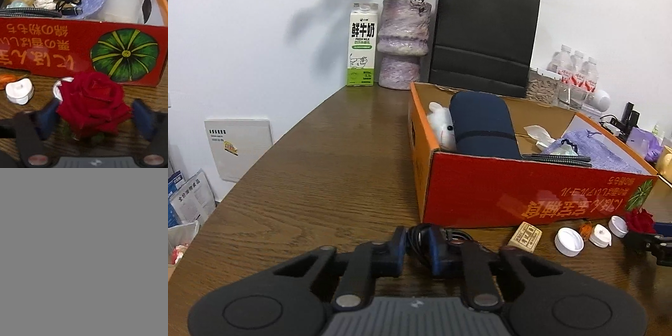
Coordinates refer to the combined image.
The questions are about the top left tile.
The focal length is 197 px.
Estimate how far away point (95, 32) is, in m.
0.16
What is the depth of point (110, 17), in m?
0.24
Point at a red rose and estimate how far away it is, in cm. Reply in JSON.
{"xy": [94, 104], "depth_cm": 12.3}
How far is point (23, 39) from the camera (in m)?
0.17
